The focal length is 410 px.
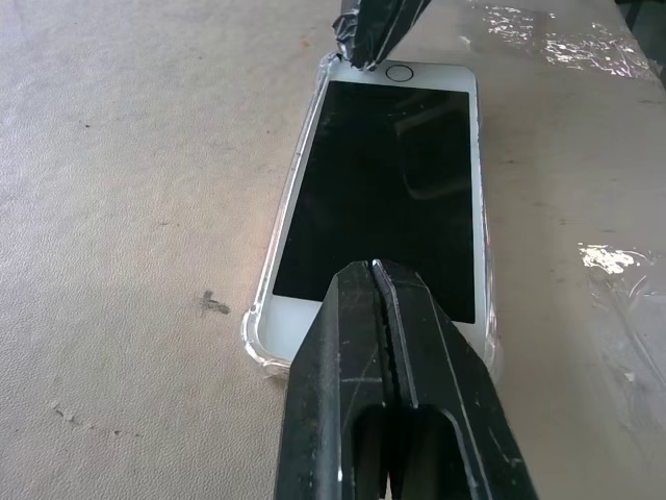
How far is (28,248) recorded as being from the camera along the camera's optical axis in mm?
111

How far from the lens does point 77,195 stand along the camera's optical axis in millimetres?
122

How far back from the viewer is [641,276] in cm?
13.2

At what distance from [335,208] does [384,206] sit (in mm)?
15

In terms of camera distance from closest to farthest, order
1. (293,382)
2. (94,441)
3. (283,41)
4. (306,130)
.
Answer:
1. (293,382)
2. (94,441)
3. (306,130)
4. (283,41)

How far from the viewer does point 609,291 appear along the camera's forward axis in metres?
0.127

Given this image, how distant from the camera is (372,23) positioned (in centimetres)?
14.1

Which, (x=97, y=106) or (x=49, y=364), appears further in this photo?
(x=97, y=106)

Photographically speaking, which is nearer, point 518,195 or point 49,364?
point 49,364

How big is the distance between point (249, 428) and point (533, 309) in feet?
0.280

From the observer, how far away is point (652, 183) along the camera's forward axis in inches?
6.09

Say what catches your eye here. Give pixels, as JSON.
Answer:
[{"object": "clear plastic phone case", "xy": [274, 358]}]

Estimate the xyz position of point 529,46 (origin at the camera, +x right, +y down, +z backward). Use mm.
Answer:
(94, -98, -194)

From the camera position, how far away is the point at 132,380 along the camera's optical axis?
0.097 meters

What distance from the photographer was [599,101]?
0.178 meters

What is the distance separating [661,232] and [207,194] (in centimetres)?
15.6

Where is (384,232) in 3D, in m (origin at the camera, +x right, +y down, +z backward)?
(0.015, -0.005, -0.120)

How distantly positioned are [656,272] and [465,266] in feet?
0.236
